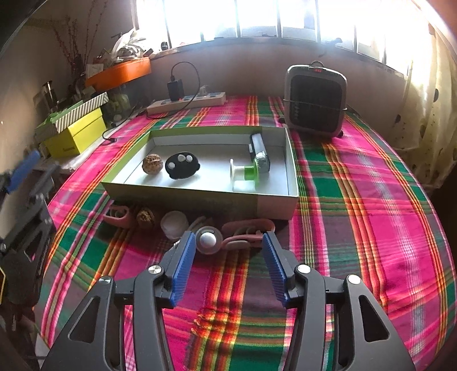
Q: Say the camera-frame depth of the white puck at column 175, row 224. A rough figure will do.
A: 0.16 m
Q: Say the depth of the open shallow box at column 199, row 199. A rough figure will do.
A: 0.17 m
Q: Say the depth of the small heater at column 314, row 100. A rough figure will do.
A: 0.25 m
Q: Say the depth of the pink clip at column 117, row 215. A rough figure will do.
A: 0.18 m
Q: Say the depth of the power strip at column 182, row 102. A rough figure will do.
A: 0.47 m
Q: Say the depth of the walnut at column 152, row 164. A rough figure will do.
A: 0.23 m
